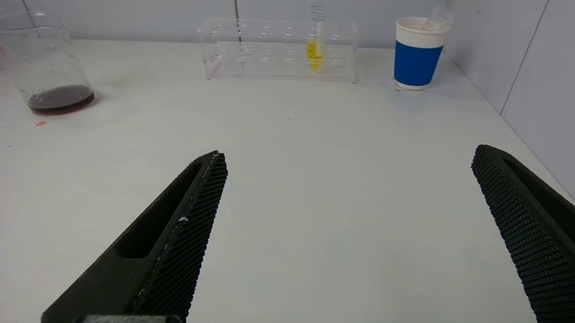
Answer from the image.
how wide the blue paper cup is? Measure in m.
Answer:
Roughly 0.063 meters
How long is the blue paper cup at its longest point? Measure in m.
Answer:
Roughly 0.110 meters
